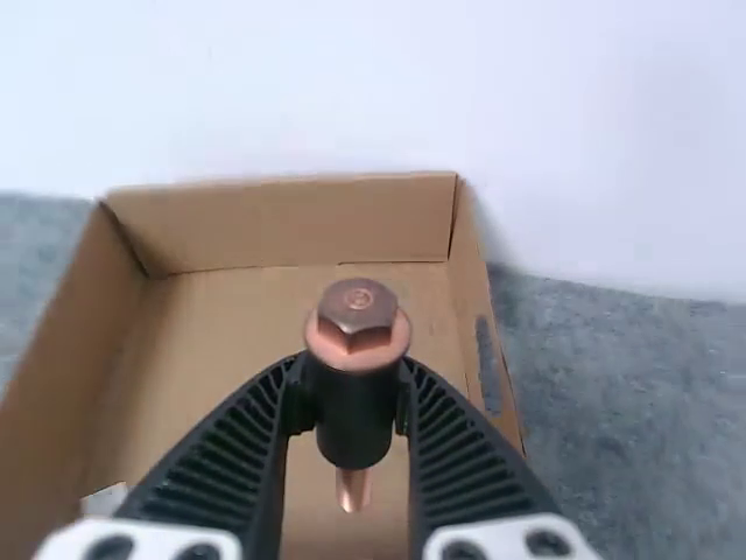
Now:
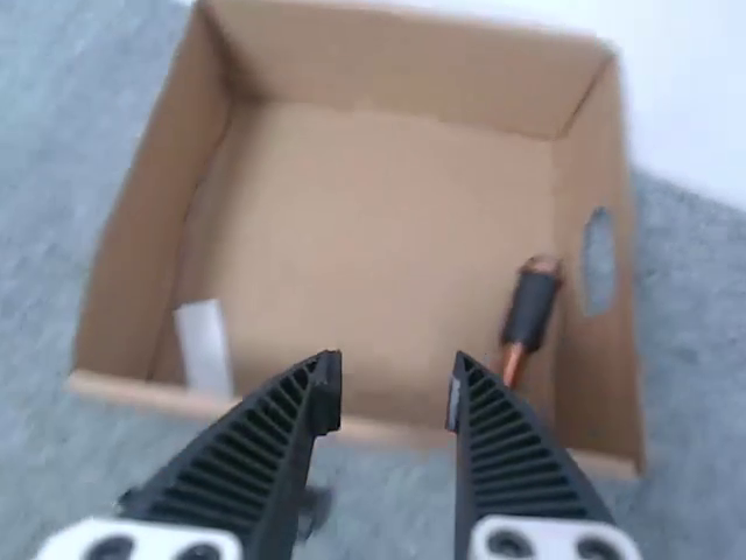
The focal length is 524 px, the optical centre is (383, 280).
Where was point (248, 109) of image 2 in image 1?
[164, 284]
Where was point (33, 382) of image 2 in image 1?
out of view
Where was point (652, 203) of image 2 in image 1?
[546, 303]
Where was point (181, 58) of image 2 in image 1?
[86, 250]
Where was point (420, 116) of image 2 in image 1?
[321, 263]
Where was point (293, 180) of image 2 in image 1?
[206, 339]
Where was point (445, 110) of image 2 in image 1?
[342, 254]
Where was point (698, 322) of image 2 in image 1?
[614, 406]
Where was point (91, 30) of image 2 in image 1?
[22, 242]
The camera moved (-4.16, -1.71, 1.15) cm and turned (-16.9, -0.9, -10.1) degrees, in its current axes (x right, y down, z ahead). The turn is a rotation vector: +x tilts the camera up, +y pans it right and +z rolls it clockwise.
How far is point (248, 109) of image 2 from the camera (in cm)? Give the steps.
Match in image 1: (164, 284)
Lens distortion: small
Without the rotation = (164, 284) rotated by (16.9, 0.9, 10.1) degrees = (179, 86)
Shift in x = 179 - 248 = -69 px
Pixels from centre = 179 - 383 = -204 px
Depth = (focal length × move right - pixels from centre × move ahead) / shift = (524 × (-4.16) - (-204) × 1.15) / (-69) = (-2179.84 - (-234.6)) / (-69) = -1945.24 / (-69) = 28.2 cm
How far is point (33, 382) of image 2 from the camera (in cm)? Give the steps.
Match in image 1: out of view, so can't triangulate
Depth ≈ 22.9 cm
